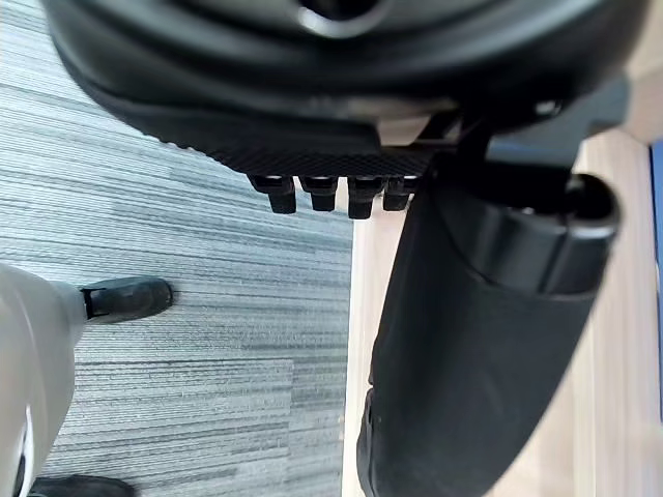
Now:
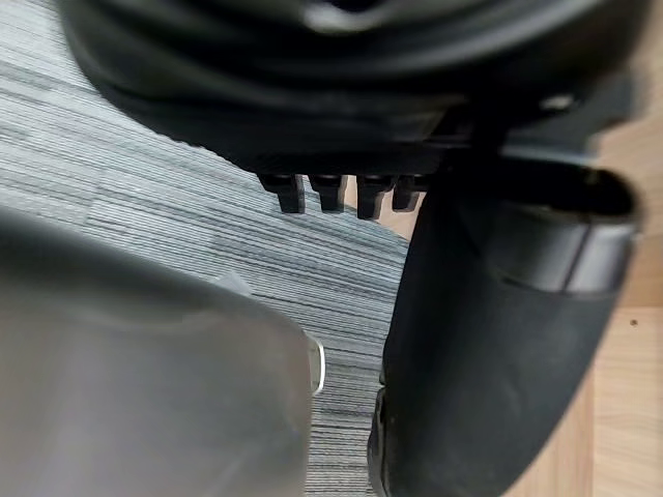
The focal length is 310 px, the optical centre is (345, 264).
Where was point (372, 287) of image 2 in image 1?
[280, 237]
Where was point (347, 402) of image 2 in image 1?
[265, 337]
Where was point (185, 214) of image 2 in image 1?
[82, 186]
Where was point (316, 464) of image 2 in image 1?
[240, 389]
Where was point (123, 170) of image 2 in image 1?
[16, 151]
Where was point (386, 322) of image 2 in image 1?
[297, 267]
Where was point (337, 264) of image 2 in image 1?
[242, 220]
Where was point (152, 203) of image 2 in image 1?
[48, 179]
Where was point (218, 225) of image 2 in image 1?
[116, 193]
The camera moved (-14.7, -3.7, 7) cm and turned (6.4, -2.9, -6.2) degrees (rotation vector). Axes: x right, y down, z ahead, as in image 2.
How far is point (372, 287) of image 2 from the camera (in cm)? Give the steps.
In image 1: (280, 237)
Lens distortion: small
With the camera's turn undone = (280, 237) rotated by (-6.4, 2.9, 6.2) degrees = (298, 266)
Shift in x = 298 - 372 = -74 px
Pixels from centre = 298 - 345 = -47 px
Depth = (focal length * move right - pixels from centre * move ahead) / shift = (310 * (-14.7) - (-47) * 7) / (-74) = (-4557 - (-329)) / (-74) = -4228 / (-74) = 57.1 cm
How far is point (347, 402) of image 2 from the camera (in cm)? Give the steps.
In image 1: (265, 337)
Lens distortion: small
With the camera's turn undone = (265, 337) rotated by (-6.4, 2.9, 6.2) degrees = (270, 365)
Shift in x = 270 - 347 = -77 px
Pixels from centre = 270 - 345 = -75 px
Depth = (focal length * move right - pixels from centre * move ahead) / shift = (310 * (-14.7) - (-75) * 7) / (-77) = (-4557 - (-525)) / (-77) = -4032 / (-77) = 52.4 cm
